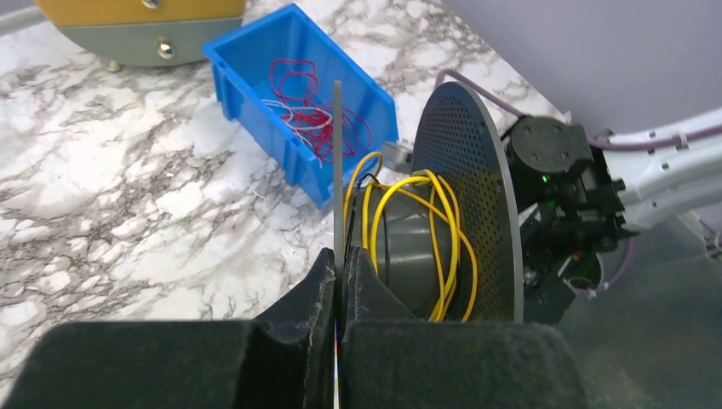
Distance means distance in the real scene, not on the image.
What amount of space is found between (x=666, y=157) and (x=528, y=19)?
1.657 feet

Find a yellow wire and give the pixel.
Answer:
(443, 230)

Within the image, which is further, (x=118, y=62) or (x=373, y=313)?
(x=118, y=62)

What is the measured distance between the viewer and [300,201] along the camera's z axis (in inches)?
20.74

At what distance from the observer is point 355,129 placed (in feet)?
1.879

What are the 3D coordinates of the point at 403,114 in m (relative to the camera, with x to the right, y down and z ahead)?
(0.068, -0.162, 0.634)

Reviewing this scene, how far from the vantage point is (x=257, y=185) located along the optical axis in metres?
0.519

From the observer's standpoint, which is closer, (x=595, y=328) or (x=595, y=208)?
(x=595, y=208)

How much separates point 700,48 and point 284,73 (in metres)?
0.653

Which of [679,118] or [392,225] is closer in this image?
[392,225]

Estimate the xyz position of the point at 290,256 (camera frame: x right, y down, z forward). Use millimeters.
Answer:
(-99, 64, 494)

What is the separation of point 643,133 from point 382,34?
486 millimetres

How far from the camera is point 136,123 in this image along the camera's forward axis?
1.664 feet

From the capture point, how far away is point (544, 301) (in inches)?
22.15

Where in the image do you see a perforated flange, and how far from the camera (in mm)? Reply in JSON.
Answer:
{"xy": [468, 213], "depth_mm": 173}

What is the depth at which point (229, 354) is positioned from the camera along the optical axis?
32 millimetres

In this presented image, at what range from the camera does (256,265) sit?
1.572 feet

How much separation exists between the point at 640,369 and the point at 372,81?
59.6 centimetres

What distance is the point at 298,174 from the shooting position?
0.491 metres
